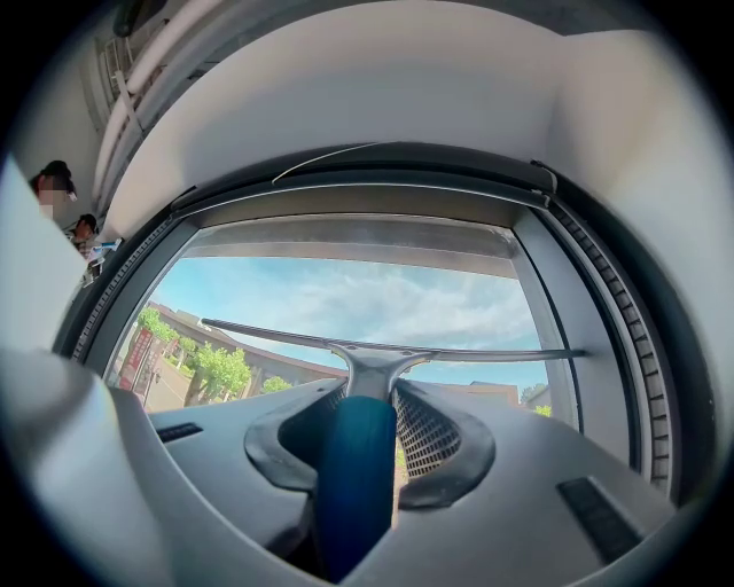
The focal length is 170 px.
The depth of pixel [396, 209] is 26.8 cm.
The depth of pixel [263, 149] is 24.4 cm.
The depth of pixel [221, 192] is 23.5 cm.
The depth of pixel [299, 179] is 20.4 cm.
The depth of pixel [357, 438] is 6.9 cm.
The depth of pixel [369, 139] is 21.9 cm.
